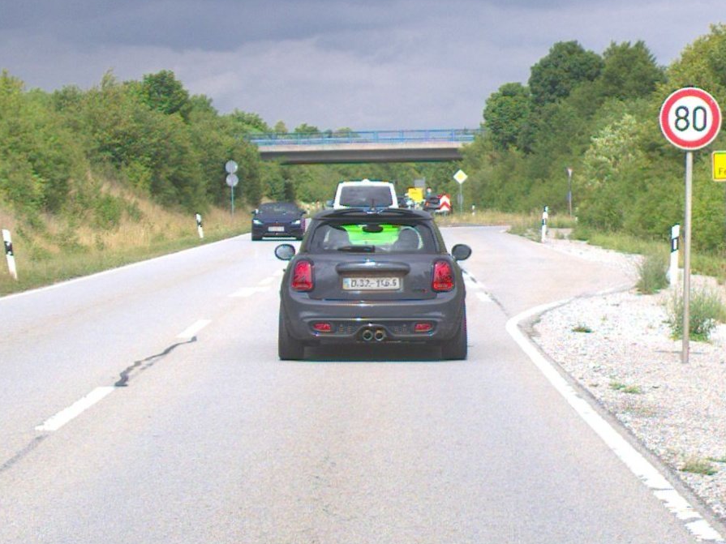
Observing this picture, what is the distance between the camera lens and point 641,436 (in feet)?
57.3

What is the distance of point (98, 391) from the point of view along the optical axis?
21523 millimetres

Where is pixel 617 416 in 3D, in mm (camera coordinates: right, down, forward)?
(1743, 984, 19021)

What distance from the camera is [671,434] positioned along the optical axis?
18343 mm

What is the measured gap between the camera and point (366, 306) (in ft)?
79.6

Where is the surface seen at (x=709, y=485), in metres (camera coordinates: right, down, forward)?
(1.86, 1.14, 14.91)

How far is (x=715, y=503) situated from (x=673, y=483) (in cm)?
99

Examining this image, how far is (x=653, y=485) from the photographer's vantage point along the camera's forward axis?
14.5 m

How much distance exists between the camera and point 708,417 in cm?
2032

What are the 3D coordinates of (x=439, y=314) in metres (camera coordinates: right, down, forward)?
(0.66, 0.37, 24.22)

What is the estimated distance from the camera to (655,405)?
21122 millimetres

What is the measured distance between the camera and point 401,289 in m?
24.4

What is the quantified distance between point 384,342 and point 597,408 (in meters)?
4.68

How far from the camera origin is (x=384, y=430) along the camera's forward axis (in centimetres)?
1810
